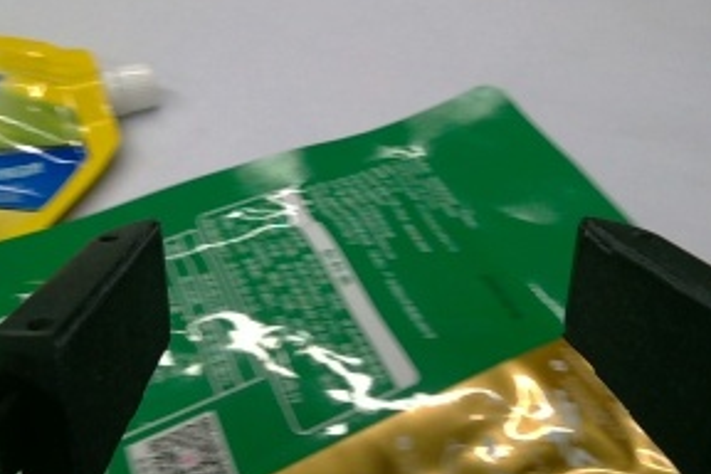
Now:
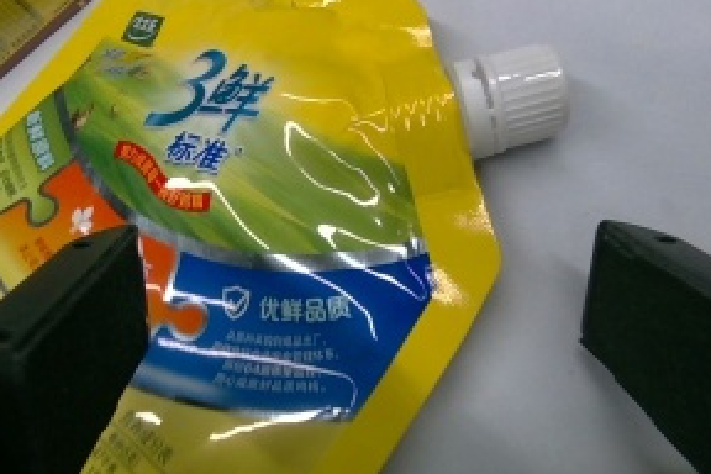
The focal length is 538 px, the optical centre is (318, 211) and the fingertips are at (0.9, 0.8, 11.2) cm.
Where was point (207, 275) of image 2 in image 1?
out of view
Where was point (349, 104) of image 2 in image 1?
[50, 84]
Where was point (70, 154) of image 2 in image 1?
out of view
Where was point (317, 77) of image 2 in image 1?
[32, 75]
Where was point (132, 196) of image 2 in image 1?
out of view
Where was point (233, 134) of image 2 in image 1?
out of view
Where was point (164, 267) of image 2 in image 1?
out of view
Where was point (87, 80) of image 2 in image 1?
out of view
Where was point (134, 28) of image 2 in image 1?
out of view
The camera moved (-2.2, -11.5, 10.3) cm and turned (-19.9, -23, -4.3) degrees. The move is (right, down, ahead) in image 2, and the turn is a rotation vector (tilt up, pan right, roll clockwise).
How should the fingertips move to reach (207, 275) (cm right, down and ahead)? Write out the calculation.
Same point in image 1: out of view, so can't triangulate
Depth by eye: about 11.5 cm
Right of the camera = (x - centre x) * depth / focal length = (207 - 318) * 11.5 / 538 = -2.4 cm
Down from the camera = (y - centre y) * depth / focal length = (275 - 211) * 11.5 / 538 = 1.4 cm
From the fingertips = (right, down, depth) - fingertips = (-2.4, 1.4, 11.5) - (0.9, 0.8, 11.2) = (-3.3, 0.6, 0.3) cm
Would the fingertips close on that exact spot? maybe
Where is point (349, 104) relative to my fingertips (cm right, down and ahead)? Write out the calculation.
Same point in image 1: (50, 84)
Lens distortion: small
With the camera's turn undone = (50, 84) rotated by (19.9, 23, 4.3) degrees = (284, -128)
Parallax in y = -128 - 104 = -232 px
Pixels from centre = -128 - 211 = -339 px
Depth = (focal length * move down - pixels from centre * move ahead) / parallax = (538 * (-11.5) - (-339) * 10.3) / (-232) = (-6187 - (-3491.7)) / (-232) = -2695.3 / (-232) = 11.6 cm
Right of the camera = (x - centre x) * depth / focal length = (349 - 318) * 11.6 / 538 = 0.7 cm
Down from the camera = (y - centre y) * depth / focal length = (104 - 211) * 11.6 / 538 = -2.3 cm
From the fingertips = (right, down, depth) - fingertips = (0.7, -2.3, 11.6) - (0.9, 0.8, 11.2) = (-0.2, -3.1, 0.4) cm
Would the fingertips close on that exact spot? no
